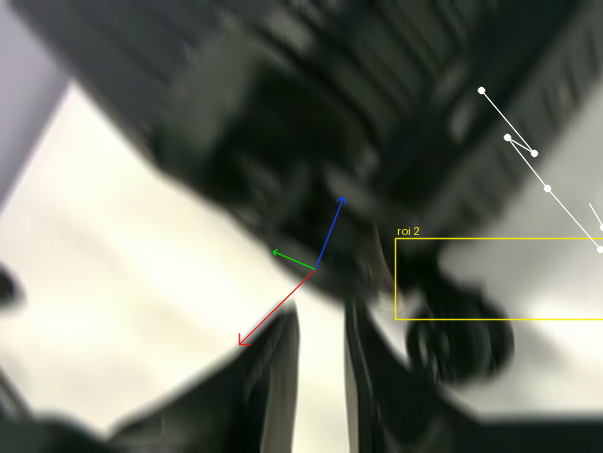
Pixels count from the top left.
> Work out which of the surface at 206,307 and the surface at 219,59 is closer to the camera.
The surface at 219,59.
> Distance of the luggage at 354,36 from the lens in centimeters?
22.9 centimeters.
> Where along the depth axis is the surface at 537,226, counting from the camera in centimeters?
36.1 centimeters.
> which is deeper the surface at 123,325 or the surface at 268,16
The surface at 123,325.
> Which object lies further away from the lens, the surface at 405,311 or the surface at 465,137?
The surface at 405,311.
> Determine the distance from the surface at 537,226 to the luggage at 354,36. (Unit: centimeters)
20.1 centimeters.
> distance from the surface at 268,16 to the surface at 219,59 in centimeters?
2.6 centimeters.
